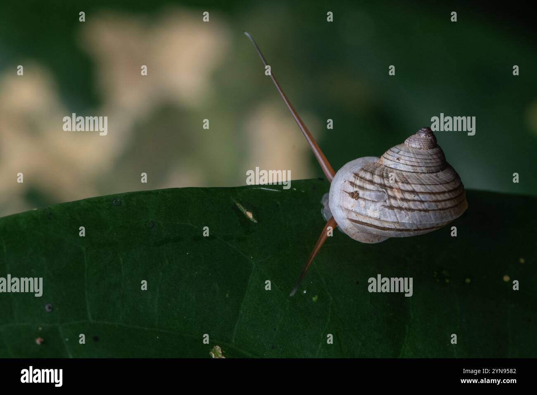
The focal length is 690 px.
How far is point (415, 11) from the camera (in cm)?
8.3
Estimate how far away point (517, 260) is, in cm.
6.9
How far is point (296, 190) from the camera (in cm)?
6.6
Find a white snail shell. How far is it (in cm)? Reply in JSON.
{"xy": [400, 197], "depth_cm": 6.4}
